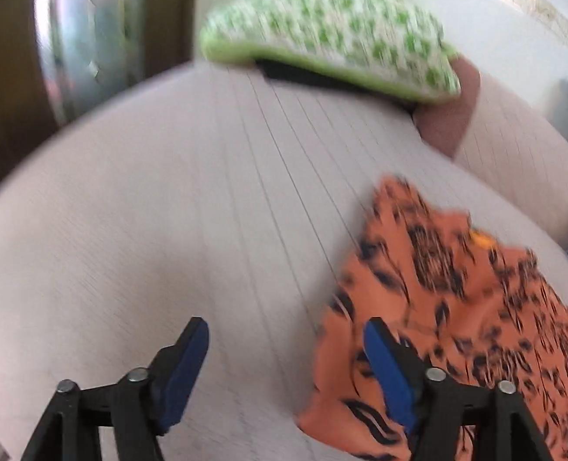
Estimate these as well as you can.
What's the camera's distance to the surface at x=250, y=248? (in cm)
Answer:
23.0 centimetres
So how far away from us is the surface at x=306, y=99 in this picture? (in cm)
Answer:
46.2 centimetres
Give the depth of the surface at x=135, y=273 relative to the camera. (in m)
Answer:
0.193 metres
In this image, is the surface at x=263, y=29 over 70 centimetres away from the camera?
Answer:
no
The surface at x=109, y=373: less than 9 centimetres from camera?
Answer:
no
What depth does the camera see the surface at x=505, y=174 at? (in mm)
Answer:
435 millimetres
